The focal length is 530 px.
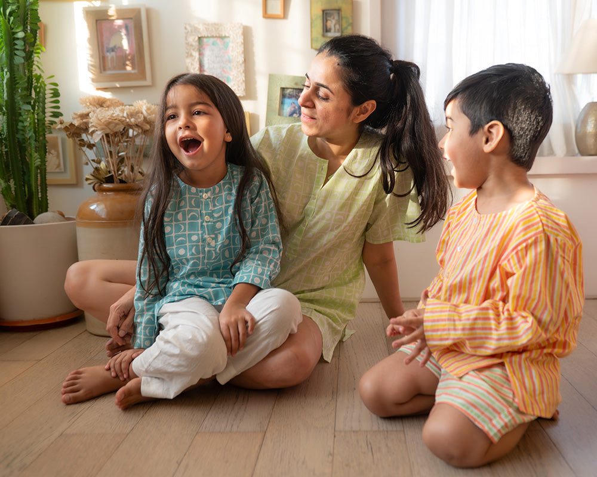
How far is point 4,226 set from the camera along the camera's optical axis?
1759 millimetres

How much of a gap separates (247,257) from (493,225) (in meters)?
0.59

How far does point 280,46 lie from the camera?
200cm

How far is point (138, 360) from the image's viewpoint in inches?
47.5

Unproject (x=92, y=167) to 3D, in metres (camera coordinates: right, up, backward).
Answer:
(-0.77, 0.27, -2.00)

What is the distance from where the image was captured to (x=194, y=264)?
1327 millimetres

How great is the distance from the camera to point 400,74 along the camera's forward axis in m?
1.41

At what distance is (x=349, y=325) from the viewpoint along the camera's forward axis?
5.99ft

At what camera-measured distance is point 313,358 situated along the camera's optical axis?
4.24 ft

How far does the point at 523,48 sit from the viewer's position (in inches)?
78.9

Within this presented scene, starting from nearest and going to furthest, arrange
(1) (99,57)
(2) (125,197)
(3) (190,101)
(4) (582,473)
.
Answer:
1. (4) (582,473)
2. (3) (190,101)
3. (2) (125,197)
4. (1) (99,57)

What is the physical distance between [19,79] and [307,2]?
1.04 m

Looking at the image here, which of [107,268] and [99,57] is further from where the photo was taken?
[99,57]

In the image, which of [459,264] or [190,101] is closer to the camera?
[459,264]

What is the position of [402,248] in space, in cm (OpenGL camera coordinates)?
(41, -4, -212)

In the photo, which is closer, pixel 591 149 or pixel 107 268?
pixel 107 268

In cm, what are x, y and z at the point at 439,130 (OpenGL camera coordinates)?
(53, 41, -201)

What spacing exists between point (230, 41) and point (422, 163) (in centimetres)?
97

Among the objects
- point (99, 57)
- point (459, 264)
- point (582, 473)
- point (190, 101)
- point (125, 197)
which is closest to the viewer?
point (582, 473)

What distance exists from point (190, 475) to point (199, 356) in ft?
0.90

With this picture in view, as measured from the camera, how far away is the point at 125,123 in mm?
1664

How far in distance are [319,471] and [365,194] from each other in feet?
2.48

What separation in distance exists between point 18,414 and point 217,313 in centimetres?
48
